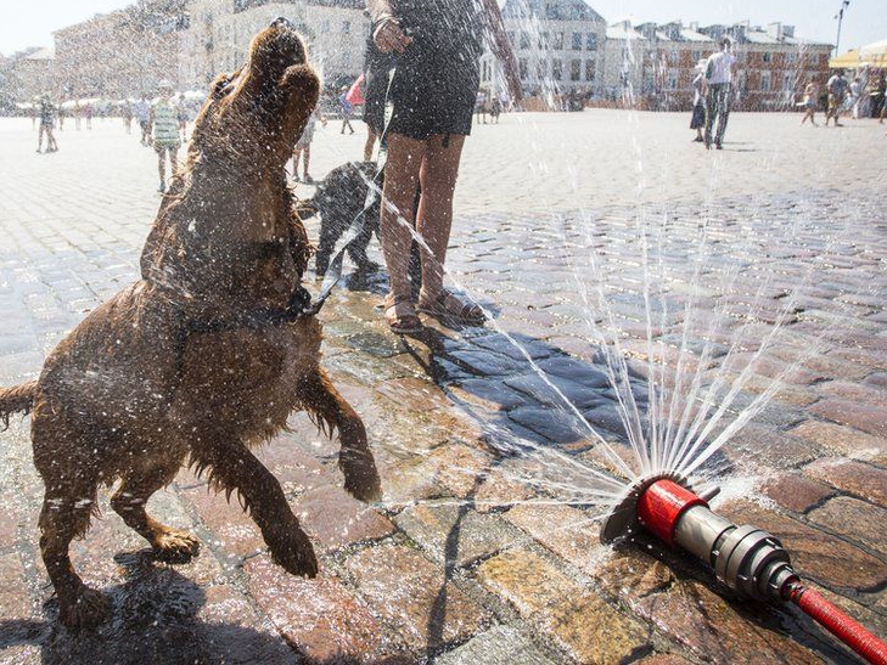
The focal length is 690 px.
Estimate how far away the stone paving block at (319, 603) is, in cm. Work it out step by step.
Opposite edges: (258, 554), (365, 664)
True span: about 38.6 cm
Span in the image = sqrt((365 - 258)^2 + (664 - 554)^2) = 153 px
Depth = focal length * true span / span in the image = 690 * 38.6 / 153 = 174.1 cm
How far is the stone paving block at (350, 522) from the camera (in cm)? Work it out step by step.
Opposite edges: (294, 506), (394, 531)
True span: about 32.3 cm
Span in the image = sqrt((394 - 294)^2 + (531 - 506)^2) = 103 px
Depth = focal length * true span / span in the image = 690 * 32.3 / 103 = 216.4 cm
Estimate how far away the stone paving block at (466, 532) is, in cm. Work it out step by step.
Opposite edges: (398, 514), (518, 543)
True span: about 36.8 cm
Span in the image = sqrt((518 - 398)^2 + (543 - 514)^2) = 123 px
Depth = focal length * true span / span in the image = 690 * 36.8 / 123 = 206.4 cm
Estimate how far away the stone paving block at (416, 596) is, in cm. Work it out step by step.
Opposite edges: (372, 545), (457, 642)
True span: about 33.1 cm
Span in the image = sqrt((457 - 372)^2 + (642 - 545)^2) = 129 px
Depth = focal length * true span / span in the image = 690 * 33.1 / 129 = 177.0 cm
